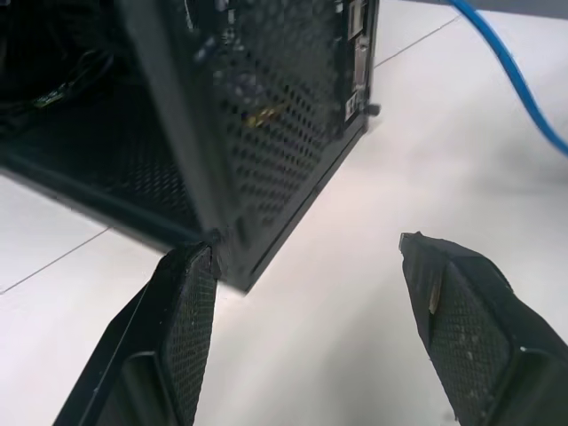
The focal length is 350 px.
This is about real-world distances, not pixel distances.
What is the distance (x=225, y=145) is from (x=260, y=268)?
88 mm

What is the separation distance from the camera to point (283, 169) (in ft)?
0.639

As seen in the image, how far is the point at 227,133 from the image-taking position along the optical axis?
139mm

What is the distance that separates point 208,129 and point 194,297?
0.072 m

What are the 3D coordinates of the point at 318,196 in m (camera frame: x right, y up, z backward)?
(0.025, 0.013, -0.252)

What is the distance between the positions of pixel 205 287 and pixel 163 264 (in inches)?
0.54

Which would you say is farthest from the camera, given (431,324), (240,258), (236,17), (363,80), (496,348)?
(363,80)

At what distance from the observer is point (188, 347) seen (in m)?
0.072

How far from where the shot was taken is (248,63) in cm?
13.9

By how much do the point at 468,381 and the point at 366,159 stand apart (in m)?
0.225

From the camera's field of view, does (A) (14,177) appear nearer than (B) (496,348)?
No

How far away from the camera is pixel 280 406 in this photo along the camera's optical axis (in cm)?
15.1

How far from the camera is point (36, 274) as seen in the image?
226 millimetres

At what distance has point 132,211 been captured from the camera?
0.235 metres

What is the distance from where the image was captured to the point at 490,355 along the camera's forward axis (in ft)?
0.203

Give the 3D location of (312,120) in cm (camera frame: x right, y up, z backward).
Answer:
(1.7, 5.7, -20.9)

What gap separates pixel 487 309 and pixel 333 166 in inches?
8.10

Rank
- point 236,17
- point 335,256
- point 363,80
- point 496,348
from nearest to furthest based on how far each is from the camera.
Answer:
point 496,348 → point 236,17 → point 335,256 → point 363,80

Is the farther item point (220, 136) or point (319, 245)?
point (319, 245)

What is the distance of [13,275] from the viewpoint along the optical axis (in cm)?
22.7

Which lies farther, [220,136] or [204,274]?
[220,136]

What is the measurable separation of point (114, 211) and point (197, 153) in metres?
0.138

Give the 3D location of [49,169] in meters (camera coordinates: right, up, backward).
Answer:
(-0.189, 0.037, -0.280)
